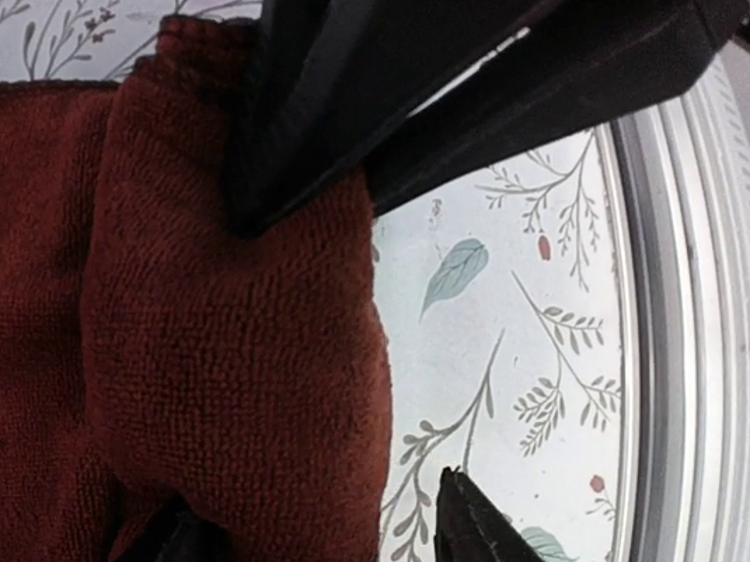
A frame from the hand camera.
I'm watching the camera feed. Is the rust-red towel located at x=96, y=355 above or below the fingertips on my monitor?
above
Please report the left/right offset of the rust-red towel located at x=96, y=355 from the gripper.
left: 0.037 meters
